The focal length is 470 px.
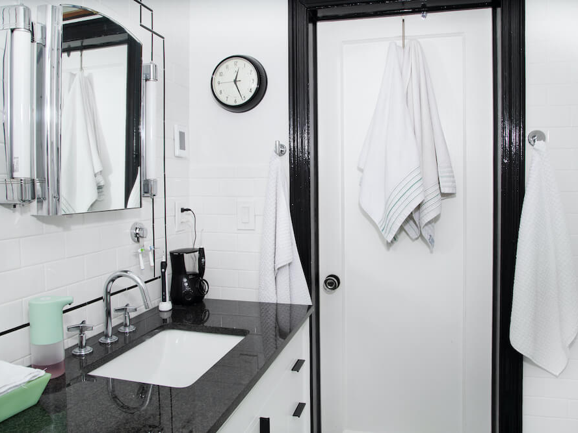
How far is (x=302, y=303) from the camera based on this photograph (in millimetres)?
1911

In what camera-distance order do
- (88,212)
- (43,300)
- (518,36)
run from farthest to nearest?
(518,36) > (88,212) > (43,300)

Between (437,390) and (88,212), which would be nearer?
(88,212)

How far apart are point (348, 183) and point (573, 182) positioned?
2.81 feet

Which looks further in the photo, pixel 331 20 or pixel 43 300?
pixel 331 20

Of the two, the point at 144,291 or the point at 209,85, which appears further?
the point at 209,85

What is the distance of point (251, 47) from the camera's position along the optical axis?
2017 mm

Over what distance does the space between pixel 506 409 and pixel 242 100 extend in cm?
165

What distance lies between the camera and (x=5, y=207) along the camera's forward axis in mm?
1180

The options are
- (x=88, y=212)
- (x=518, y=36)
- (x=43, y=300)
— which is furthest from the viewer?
(x=518, y=36)

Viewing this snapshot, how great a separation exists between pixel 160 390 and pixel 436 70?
5.25 ft

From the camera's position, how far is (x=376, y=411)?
2.04 meters

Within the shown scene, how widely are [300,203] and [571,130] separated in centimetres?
107

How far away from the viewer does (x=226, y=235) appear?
207cm

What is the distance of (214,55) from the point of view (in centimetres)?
206

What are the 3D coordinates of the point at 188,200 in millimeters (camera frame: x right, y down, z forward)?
(-451, -70, 2094)

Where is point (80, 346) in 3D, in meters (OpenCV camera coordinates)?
(-0.60, 0.38, 1.34)

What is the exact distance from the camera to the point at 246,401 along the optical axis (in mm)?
1197

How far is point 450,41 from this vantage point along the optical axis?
1924 millimetres

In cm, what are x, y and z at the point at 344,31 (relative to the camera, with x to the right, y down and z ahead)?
(24, -80, 201)

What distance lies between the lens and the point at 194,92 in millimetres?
2083

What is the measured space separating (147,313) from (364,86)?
1.28m

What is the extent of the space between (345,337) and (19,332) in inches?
50.9
